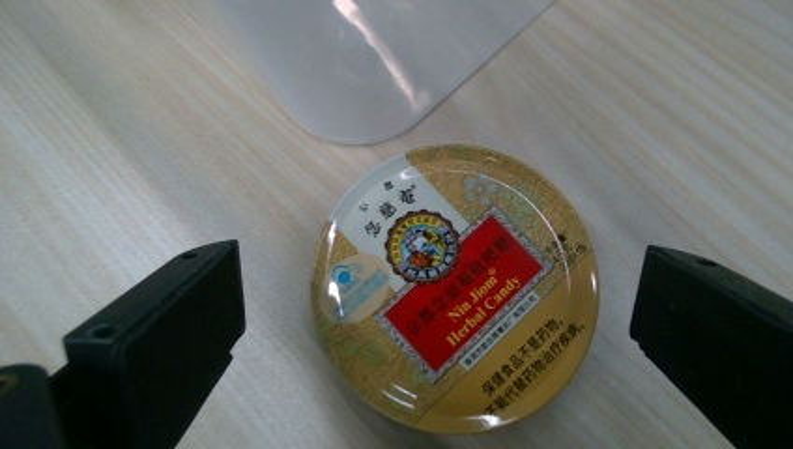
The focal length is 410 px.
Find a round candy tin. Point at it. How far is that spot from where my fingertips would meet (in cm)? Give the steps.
Where the fingertips would meet: at (428, 248), depth: about 11.2 cm
Round candy tin: at (455, 283), depth: about 9.9 cm
Forward = object depth - fingertip depth = 9.9 - 11.2 = -1.3 cm
Right of the fingertips: about 0.6 cm
Down from the fingertips: about 0.8 cm
Straight-line distance = sqrt(forward^2 + right^2 + down^2) = sqrt((-1.3)^2 + 0.6^2 + 0.8^2) = 1.6 cm
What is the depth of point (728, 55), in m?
0.13
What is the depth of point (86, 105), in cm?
13.4
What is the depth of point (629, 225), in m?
0.12
